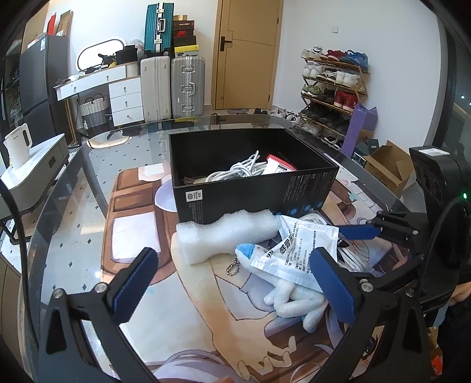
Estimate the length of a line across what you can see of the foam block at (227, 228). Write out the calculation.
True size ≈ 3.6 cm
Opposite edges: (225, 214), (233, 253)
Size in the image = √((233 − 225)² + (253 − 214)²) = 40 px
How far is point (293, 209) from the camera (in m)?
0.20
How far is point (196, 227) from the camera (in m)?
0.15
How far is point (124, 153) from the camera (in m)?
0.33
